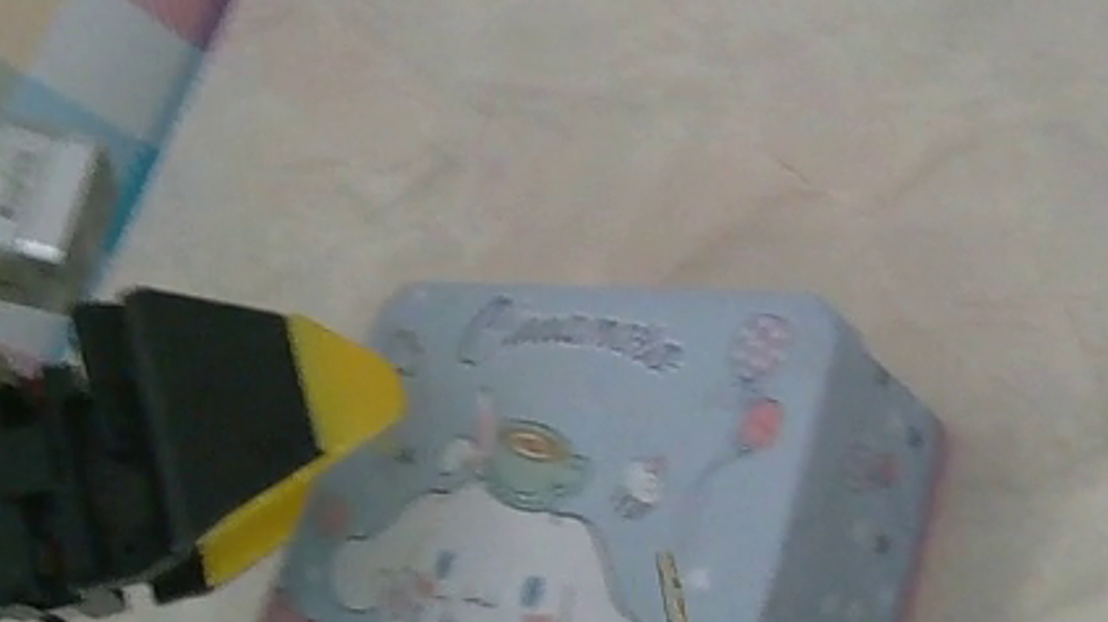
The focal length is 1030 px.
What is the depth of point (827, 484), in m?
0.233
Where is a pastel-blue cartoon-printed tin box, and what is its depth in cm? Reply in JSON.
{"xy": [469, 599], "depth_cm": 26.6}
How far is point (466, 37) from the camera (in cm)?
52.1
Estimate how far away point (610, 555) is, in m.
0.245
